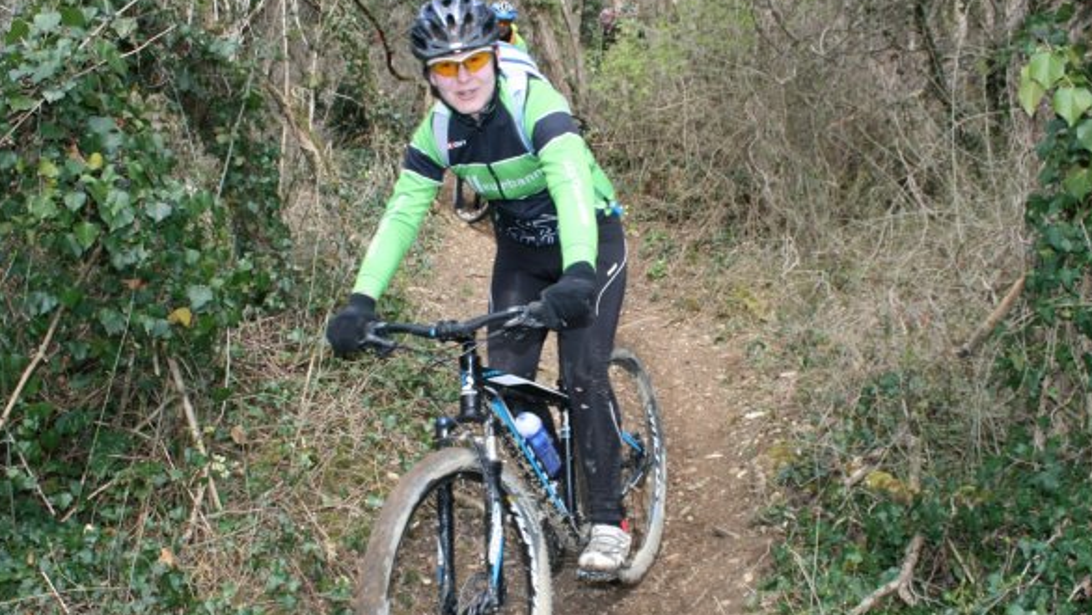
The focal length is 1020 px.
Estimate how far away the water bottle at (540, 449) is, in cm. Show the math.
Endpoints: (520, 413), (559, 473)
Physical span ≈ 28.9 cm
Span in the image = √((559 - 520)² + (473 - 413)²) = 72 px
Depth = focal length × physical span / span in the image = 1020 × 28.9 / 72 = 409.4 cm
